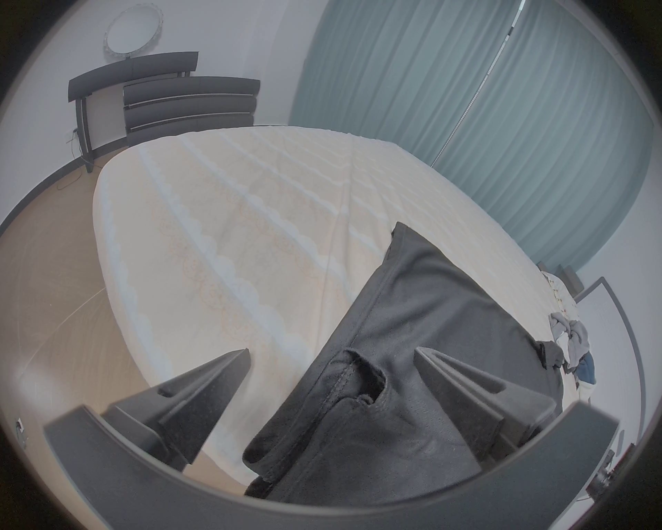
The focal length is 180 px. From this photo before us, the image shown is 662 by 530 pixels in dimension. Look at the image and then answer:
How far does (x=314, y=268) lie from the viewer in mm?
161

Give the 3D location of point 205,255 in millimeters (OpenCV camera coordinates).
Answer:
(-102, -8, 129)

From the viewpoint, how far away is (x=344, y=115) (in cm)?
141.0

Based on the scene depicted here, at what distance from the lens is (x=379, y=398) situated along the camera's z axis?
0.330 ft

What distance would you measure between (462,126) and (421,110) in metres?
0.346

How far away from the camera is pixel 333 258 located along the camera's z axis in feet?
0.575

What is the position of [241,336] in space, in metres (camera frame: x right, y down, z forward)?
(-0.058, 0.047, 0.106)

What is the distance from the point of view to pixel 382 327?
0.452 feet

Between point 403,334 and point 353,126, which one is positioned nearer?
point 403,334

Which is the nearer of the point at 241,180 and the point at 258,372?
the point at 258,372

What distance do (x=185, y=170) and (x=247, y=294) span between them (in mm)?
210

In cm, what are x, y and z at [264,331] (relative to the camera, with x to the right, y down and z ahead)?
(-4.4, 4.5, 11.4)

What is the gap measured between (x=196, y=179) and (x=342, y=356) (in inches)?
9.99

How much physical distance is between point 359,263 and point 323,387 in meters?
0.123

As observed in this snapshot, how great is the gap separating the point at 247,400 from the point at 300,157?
0.375 metres

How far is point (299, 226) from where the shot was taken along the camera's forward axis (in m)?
0.187

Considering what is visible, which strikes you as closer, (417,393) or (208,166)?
(417,393)

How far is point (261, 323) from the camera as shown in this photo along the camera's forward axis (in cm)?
11.6

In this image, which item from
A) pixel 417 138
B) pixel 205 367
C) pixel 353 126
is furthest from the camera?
pixel 353 126

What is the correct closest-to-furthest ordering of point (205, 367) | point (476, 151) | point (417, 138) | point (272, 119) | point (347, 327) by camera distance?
1. point (205, 367)
2. point (347, 327)
3. point (476, 151)
4. point (417, 138)
5. point (272, 119)

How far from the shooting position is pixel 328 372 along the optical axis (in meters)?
0.105

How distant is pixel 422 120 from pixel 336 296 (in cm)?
168.0

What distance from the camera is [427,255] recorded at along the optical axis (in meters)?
0.218
